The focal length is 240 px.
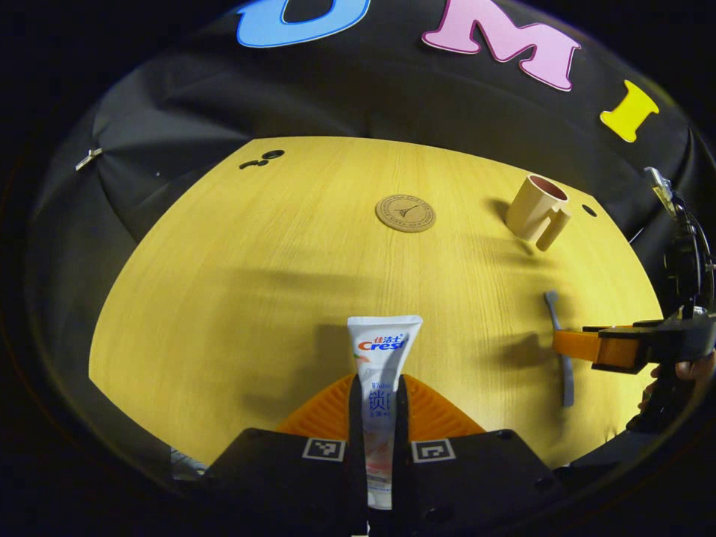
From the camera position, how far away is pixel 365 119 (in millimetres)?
463

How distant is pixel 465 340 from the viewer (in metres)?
0.208

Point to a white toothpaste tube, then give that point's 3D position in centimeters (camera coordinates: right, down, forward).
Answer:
(380,358), at (1.2, 5.9, 13.0)

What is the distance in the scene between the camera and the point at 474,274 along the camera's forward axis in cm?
26.3

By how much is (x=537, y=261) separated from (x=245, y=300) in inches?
15.28

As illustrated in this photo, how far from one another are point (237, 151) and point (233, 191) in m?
0.246

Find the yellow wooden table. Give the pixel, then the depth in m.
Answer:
(242, 284), 0.240 m

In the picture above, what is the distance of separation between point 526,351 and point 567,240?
29.5cm

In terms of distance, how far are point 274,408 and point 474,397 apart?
6.95 inches

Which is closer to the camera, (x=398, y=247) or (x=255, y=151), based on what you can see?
(x=398, y=247)

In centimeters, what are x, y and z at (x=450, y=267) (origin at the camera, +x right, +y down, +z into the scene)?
(10.9, -0.2, 26.9)

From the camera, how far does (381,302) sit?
23.5cm

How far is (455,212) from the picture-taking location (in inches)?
13.56

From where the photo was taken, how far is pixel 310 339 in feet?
0.673

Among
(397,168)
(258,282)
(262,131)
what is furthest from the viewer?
(262,131)

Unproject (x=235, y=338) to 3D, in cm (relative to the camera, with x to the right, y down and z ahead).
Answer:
(-12.0, 7.4, 19.9)

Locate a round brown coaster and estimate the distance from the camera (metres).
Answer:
(405, 212), 0.330 metres

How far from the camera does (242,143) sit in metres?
0.527

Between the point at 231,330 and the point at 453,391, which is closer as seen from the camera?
the point at 453,391

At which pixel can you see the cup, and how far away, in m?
(537, 207), 0.253 m

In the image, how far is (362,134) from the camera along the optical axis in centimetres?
50.6
